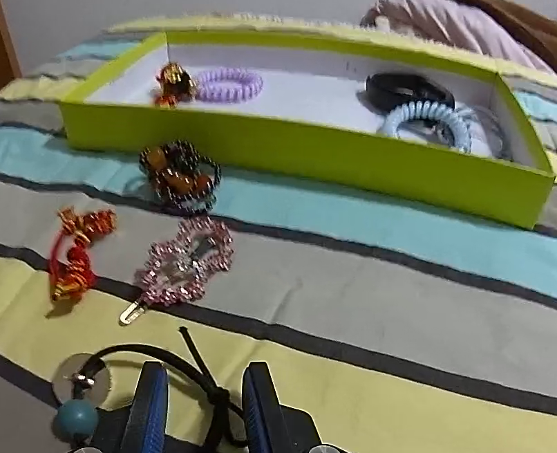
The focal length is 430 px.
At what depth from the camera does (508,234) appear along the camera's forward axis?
19.3 cm

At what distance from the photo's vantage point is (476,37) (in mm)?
548

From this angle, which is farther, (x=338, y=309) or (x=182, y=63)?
(x=182, y=63)

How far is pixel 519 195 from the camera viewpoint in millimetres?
187

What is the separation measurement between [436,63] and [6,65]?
39.63 inches

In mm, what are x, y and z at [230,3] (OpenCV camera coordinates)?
(-123, -714, 1220)

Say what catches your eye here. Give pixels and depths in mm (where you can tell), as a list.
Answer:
- red knot charm (75, 259): 163 mm
- teal bead (75, 418): 110 mm
- amber bead bracelet (181, 176)
- lime-green box (274, 144): 208 mm
- pink rhinestone clip (188, 262): 171 mm

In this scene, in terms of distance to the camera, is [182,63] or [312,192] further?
[182,63]

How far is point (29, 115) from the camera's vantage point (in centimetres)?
28.5

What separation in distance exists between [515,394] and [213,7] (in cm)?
135.4

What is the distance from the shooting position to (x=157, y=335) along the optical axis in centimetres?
14.6

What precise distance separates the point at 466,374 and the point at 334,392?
5.1 centimetres

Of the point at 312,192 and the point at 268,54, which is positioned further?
the point at 268,54

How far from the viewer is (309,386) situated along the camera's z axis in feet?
0.437

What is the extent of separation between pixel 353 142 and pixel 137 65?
0.657 feet

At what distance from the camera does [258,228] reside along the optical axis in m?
0.190

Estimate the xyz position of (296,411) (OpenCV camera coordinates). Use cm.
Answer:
(0.5, 4.3, 9.5)

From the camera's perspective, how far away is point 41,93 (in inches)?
12.58
